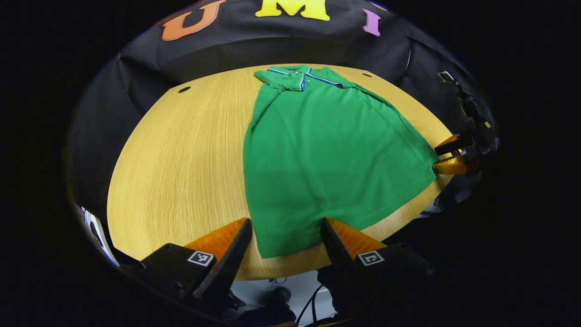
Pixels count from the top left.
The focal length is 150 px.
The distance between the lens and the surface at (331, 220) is 12.9 cm.
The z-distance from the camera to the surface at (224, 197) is 15.1 cm.
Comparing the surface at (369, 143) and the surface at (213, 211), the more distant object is the surface at (369, 143).
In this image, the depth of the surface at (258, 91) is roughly 29.4 cm.
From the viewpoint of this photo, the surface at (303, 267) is 11.0 cm away.
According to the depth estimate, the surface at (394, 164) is 17.9 cm from the camera.
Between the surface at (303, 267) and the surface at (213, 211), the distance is 11.8 cm.
